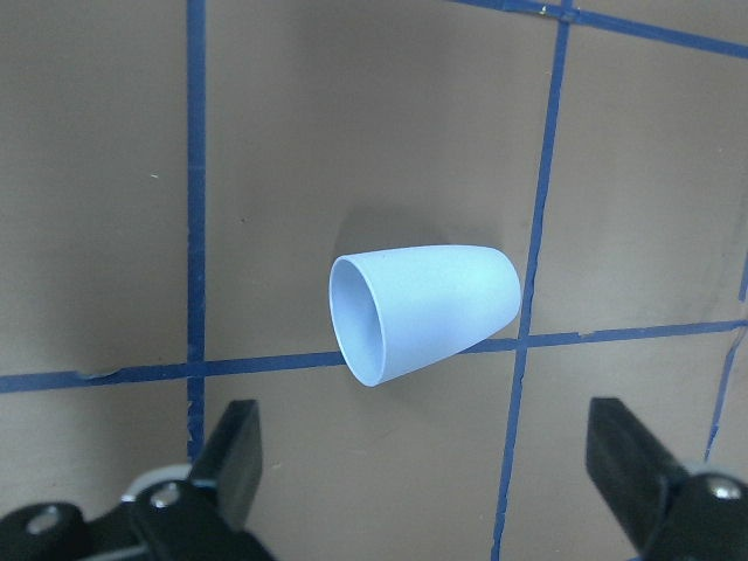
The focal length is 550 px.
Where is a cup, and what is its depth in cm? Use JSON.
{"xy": [409, 306], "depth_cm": 29.8}
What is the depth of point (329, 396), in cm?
37.2
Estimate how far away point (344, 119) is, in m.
0.335
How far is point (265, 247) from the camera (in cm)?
33.4
